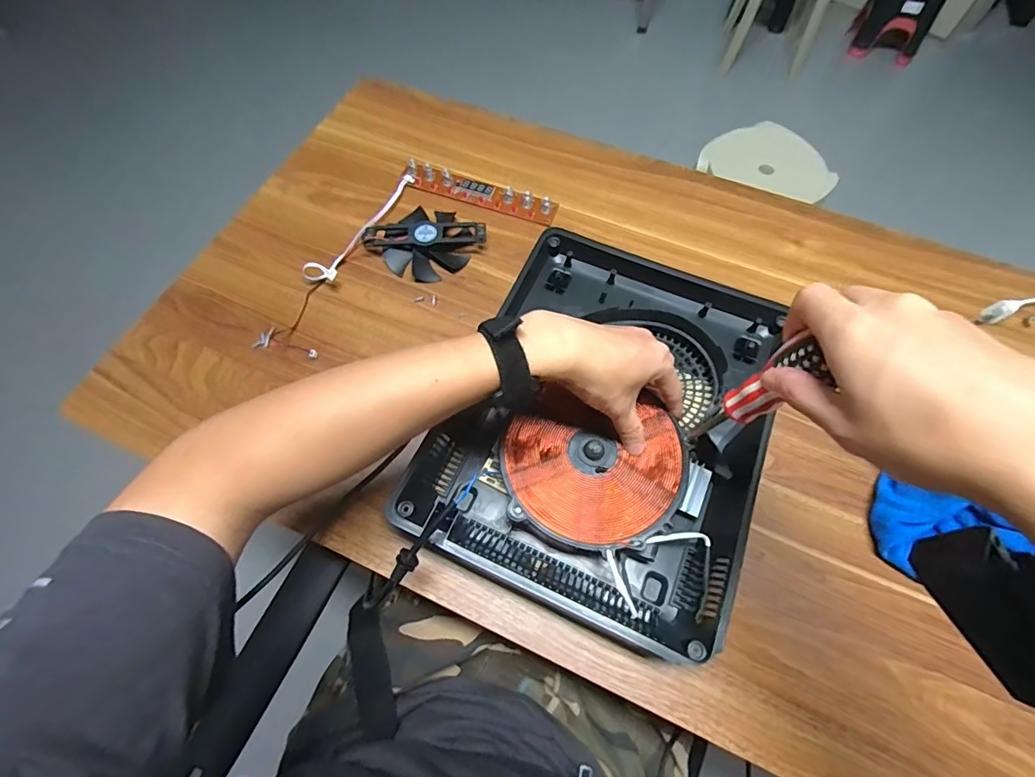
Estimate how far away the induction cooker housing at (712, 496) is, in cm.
45.2
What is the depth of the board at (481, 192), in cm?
60.2
